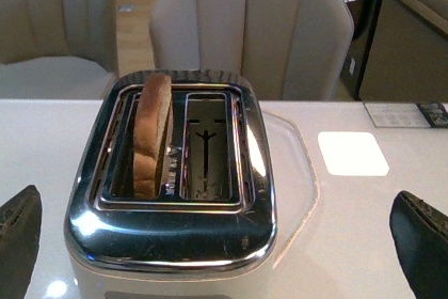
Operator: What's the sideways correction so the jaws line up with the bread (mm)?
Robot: 31 millimetres left
